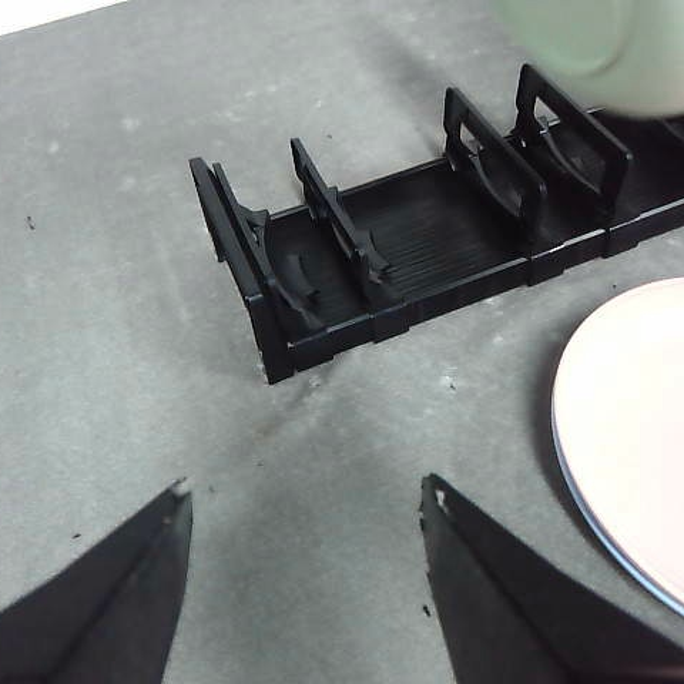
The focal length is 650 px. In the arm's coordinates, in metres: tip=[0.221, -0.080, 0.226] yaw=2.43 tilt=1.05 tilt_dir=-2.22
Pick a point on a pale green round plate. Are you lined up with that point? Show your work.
Pale green round plate: pixel (633, 50)
Where the gripper would land if lowered vertically: below the image
Offset right in the image: about 0.119 m
Offset up in the image: about 0.181 m
Image right, in the arm's axes = (cos(yaw), sin(yaw)) = (cos(2.43), sin(2.43)) = (-0.757, 0.653)
Image up, in the arm's axes = (-sin(yaw), cos(yaw)) = (-0.653, -0.757)
Move = offset right * image right + offset up * image up = 0.119 * (-0.757, 0.653) + 0.181 * (-0.653, -0.757) = (-0.208, -0.059) m
Target = tip + move = (0.221, -0.080) + (-0.208, -0.059) = (0.013, -0.139) m
Distance to move = sqrt((-0.208)^2 + (-0.059)^2) = 0.216 m
Lined up (within 0.02 m)? 0.216 >= 0.02, so no
